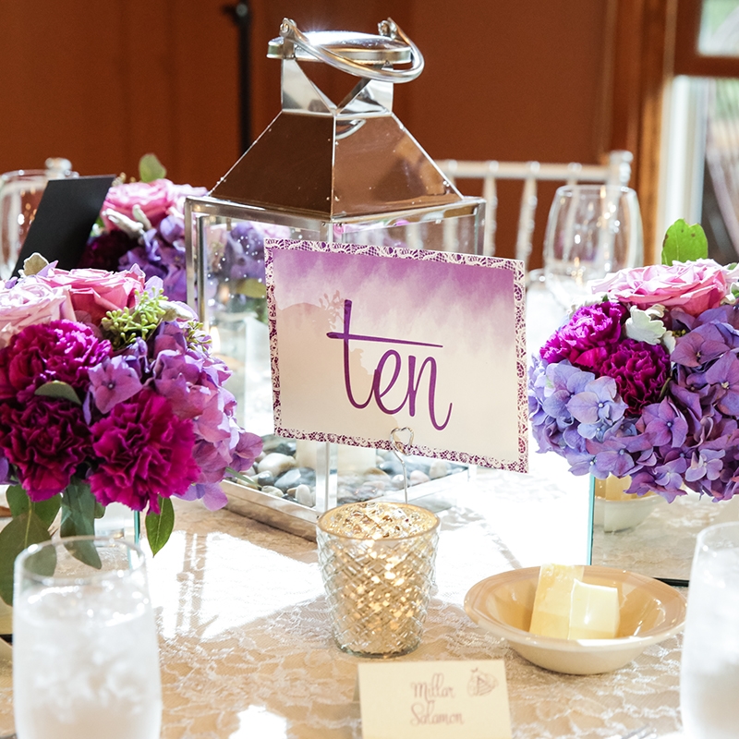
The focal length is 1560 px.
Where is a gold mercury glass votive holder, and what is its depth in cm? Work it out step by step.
Location: (377, 575)
Endpoints: (377, 501), (377, 656)
Span in pixels = 656 - 501 = 155 px
Physical span ≈ 9.7 cm
Distance from the camera = focal length * physical span / span in pixels = 1560 * 9.7 / 155 = 97.6 cm
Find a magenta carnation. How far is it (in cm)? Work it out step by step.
Location: (142, 454)
Endpoints: (127, 504), (161, 395)
Span in pixels = sqrt((161 - 127)^2 + (504 - 395)^2) = 114 px
Physical span ≈ 6.9 cm
Distance from the camera = focal length * physical span / span in pixels = 1560 * 6.9 / 114 = 94.4 cm
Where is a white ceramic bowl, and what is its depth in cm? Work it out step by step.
Location: (577, 655)
Endpoints: (468, 614), (683, 623)
Span in pixels = sqrt((683 - 468)^2 + (623 - 614)^2) = 215 px
Physical span ≈ 13.4 cm
Distance from the camera = focal length * physical span / span in pixels = 1560 * 13.4 / 215 = 97.2 cm
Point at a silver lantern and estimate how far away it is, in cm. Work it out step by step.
Location: (314, 203)
Endpoints: (244, 510), (384, 22)
Span in pixels = sqrt((384 - 244)^2 + (510 - 22)^2) = 508 px
Physical span ≈ 38.3 cm
Distance from the camera = focal length * physical span / span in pixels = 1560 * 38.3 / 508 = 117.6 cm
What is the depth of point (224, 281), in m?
1.250
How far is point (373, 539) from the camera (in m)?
0.961
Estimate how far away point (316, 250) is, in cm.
109.5
